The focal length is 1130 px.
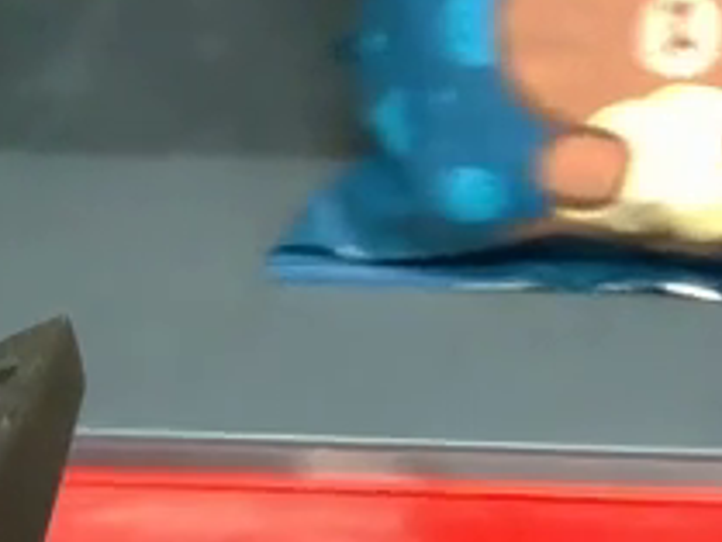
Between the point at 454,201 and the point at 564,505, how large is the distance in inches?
3.05

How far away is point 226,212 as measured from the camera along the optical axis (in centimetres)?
34.1

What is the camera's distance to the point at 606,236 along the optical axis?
10.82 inches

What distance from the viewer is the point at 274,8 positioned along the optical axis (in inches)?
17.30

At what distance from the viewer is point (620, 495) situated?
0.824ft

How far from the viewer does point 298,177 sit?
0.352 m

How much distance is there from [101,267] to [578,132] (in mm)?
140

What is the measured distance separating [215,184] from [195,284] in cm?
4.8

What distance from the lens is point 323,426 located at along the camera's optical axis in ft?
0.881

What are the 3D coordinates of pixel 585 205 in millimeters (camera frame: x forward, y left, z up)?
(269, -54, 15)

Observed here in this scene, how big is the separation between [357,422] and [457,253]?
0.062m

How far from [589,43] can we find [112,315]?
0.465 ft

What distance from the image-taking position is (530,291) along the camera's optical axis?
0.302 meters

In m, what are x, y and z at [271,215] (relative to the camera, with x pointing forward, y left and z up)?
(0.338, 0.025, 0.016)

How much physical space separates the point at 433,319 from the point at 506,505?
6.0cm

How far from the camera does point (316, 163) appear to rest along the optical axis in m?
0.359

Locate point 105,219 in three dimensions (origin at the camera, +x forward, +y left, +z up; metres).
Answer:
(0.342, 0.074, 0.015)

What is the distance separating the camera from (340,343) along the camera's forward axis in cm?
29.2
